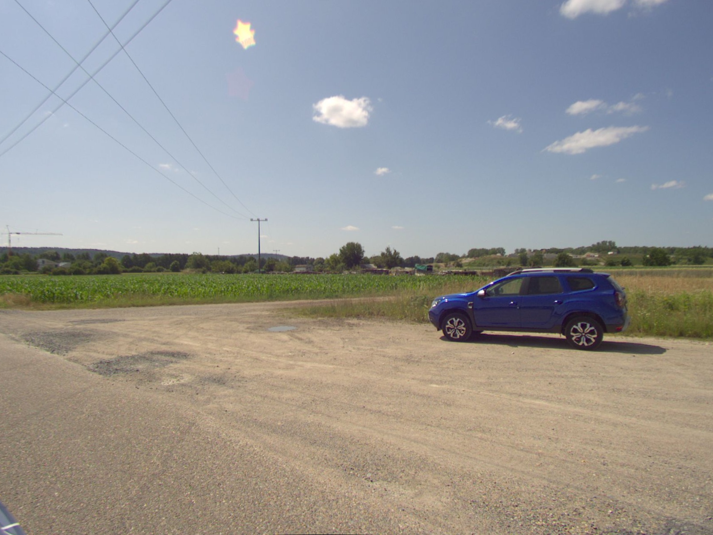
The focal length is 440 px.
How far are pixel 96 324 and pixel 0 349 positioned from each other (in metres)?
4.89

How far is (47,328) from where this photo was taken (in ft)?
42.2

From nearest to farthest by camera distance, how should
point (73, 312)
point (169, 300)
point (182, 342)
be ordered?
point (182, 342) < point (73, 312) < point (169, 300)

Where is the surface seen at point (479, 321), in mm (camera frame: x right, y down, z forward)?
(2831, 1218, 10501)

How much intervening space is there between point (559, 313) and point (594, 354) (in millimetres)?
999

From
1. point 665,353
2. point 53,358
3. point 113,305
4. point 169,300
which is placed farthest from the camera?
point 169,300

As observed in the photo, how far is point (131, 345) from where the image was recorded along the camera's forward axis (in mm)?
9764

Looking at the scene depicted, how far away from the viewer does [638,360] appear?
332 inches

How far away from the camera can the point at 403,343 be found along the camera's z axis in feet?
35.4

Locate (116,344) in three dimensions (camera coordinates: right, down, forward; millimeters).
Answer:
(-5407, 1697, 9682)

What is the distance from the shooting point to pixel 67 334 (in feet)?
37.0

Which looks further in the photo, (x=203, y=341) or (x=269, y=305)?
(x=269, y=305)

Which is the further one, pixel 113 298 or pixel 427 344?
pixel 113 298

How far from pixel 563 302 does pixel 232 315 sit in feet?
39.2

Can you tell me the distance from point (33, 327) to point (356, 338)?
10.1 m

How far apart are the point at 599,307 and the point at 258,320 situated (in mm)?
10243

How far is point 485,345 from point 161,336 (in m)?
8.16

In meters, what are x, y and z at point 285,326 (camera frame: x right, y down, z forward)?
(-2.29, 1.82, 14.14)

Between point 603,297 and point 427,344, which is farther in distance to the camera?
point 427,344

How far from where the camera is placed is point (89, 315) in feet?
55.6

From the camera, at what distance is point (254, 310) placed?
63.5 ft

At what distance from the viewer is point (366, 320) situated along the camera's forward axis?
15.0 m

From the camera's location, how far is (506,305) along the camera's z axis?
10.2 metres
